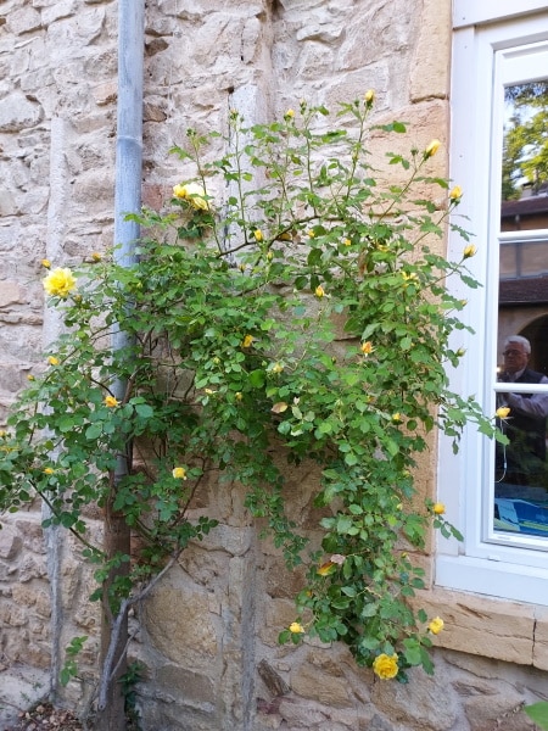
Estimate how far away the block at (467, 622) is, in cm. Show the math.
Edge pixels: (414, 604), (534, 627)
Actual size ≈ 37.4 cm
Apparent size = sqrt((534 - 414)^2 + (627 - 604)^2) = 122 px
Focal length ≈ 510 px
Depth = focal length * actual size / apparent size = 510 * 37.4 / 122 = 156.3 cm
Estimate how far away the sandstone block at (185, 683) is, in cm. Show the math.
Edge pixels: (156, 676), (214, 694)
Actual size ≈ 23.3 cm
Apparent size = sqrt((214 - 156)^2 + (694 - 676)^2) = 61 px
Depth = focal length * actual size / apparent size = 510 * 23.3 / 61 = 194.8 cm
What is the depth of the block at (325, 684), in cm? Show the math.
Edge pixels: (291, 673), (353, 702)
Actual size ≈ 23.1 cm
Apparent size = sqrt((353 - 291)^2 + (702 - 673)^2) = 68 px
Depth = focal length * actual size / apparent size = 510 * 23.1 / 68 = 173.2 cm
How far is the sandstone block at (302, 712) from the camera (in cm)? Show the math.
Edge pixels: (279, 712), (325, 716)
Actual size ≈ 15.9 cm
Apparent size = sqrt((325 - 279)^2 + (716 - 712)^2) = 46 px
Depth = focal length * actual size / apparent size = 510 * 15.9 / 46 = 176.3 cm
